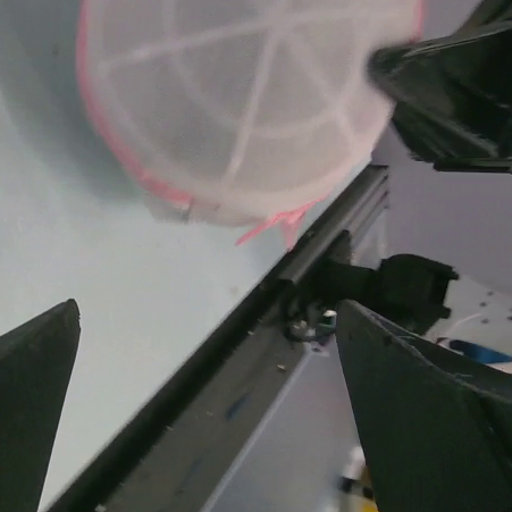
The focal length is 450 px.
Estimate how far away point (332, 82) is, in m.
0.190
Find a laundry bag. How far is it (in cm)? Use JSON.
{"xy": [241, 86], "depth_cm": 17.6}
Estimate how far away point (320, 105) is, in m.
0.191
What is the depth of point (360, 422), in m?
0.123
